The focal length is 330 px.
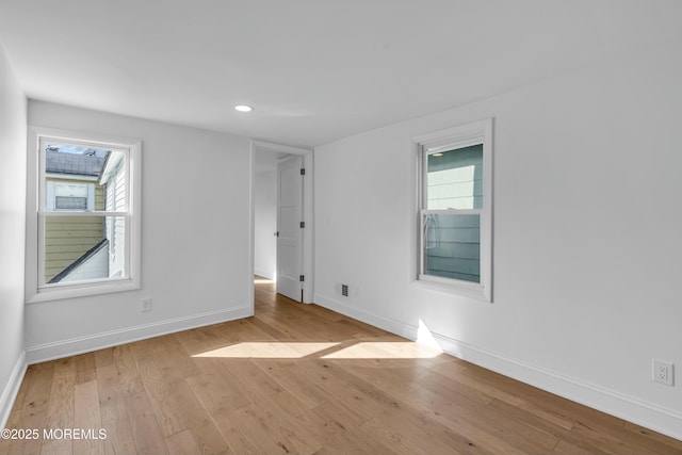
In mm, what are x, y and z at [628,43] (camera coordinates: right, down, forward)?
(1699, -1091, 1941)

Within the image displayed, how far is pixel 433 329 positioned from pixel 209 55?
293 centimetres

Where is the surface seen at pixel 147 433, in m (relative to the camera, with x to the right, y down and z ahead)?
(-1.13, 1.20, 1.91)

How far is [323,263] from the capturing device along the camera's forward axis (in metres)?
4.62

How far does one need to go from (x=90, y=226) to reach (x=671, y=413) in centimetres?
467

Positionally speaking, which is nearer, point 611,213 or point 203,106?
point 611,213

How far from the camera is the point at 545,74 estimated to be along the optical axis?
2.34m

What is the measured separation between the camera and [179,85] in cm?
254

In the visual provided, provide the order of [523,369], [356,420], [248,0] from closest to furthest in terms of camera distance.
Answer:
[248,0] < [356,420] < [523,369]

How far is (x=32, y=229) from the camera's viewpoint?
9.17ft

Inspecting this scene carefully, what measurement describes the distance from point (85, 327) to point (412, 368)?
3.02 meters

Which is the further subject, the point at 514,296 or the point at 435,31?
the point at 514,296

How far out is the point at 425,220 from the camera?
343cm

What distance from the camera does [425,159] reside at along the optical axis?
342 cm

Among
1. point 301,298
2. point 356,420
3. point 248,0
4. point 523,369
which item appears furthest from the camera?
point 301,298

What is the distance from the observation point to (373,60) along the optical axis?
216cm

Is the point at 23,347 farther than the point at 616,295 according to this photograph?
Yes

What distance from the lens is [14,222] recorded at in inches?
92.6

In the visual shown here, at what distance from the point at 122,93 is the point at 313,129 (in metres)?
1.84

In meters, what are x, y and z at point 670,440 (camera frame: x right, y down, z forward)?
(1.88, 1.21, 1.87)

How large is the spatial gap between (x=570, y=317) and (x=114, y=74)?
367cm

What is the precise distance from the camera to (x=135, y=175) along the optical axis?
3324mm

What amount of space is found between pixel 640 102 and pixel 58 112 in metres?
4.47
